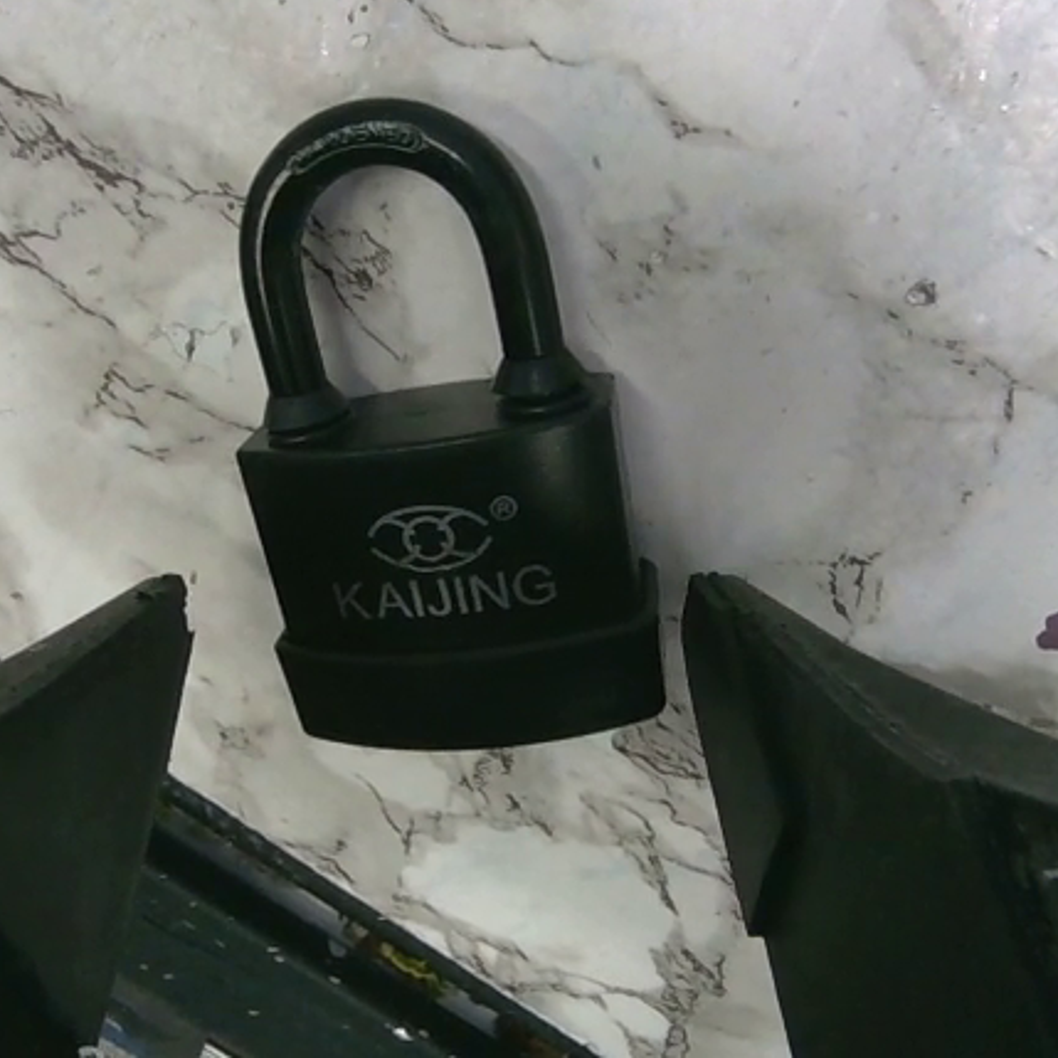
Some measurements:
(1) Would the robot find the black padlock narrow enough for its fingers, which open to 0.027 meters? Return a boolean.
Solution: False
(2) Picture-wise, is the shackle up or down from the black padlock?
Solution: up
